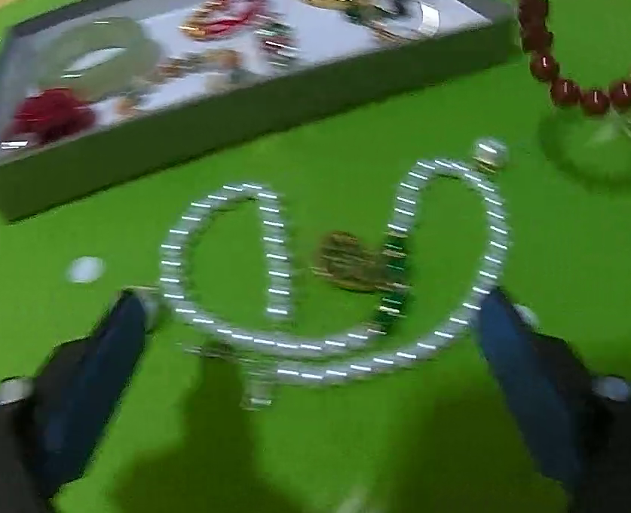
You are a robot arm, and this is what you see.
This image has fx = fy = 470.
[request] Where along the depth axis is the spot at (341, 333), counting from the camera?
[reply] 0.150 m
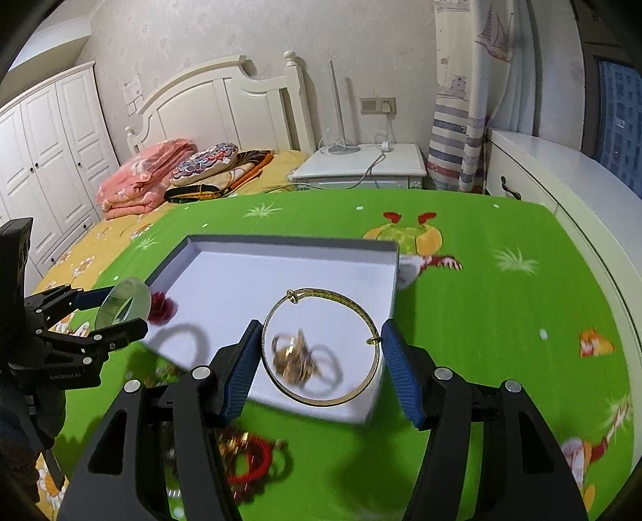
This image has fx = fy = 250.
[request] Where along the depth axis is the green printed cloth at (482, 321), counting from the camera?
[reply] 0.182 m
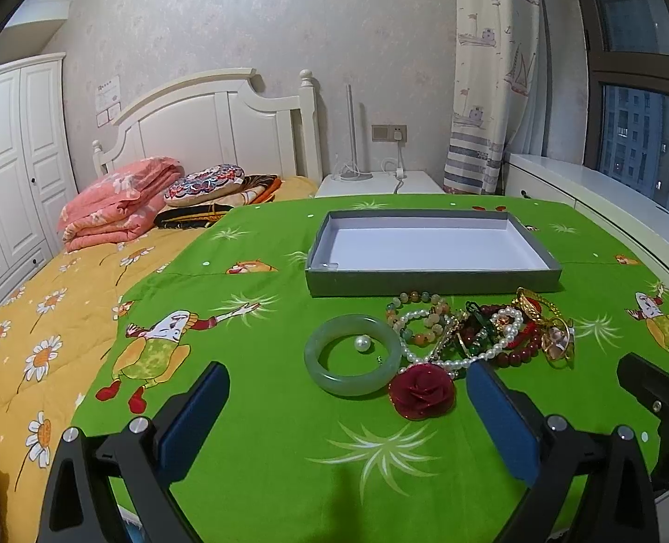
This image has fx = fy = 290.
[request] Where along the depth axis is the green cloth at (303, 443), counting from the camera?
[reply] 0.170 m
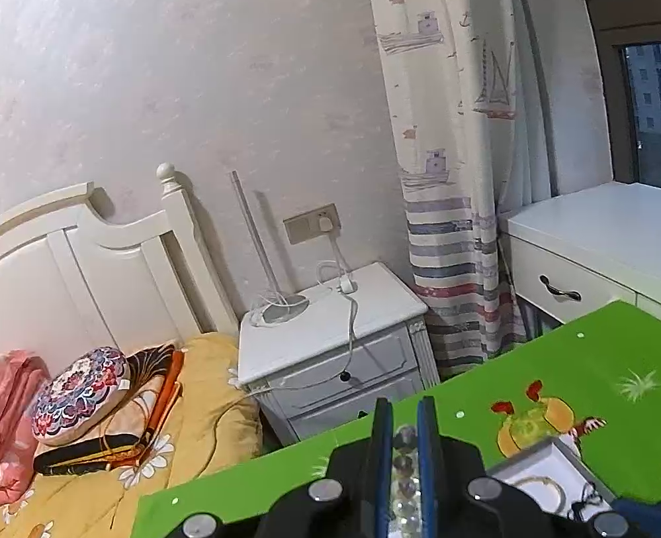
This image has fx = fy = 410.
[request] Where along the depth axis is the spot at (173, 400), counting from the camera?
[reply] 1.022 m
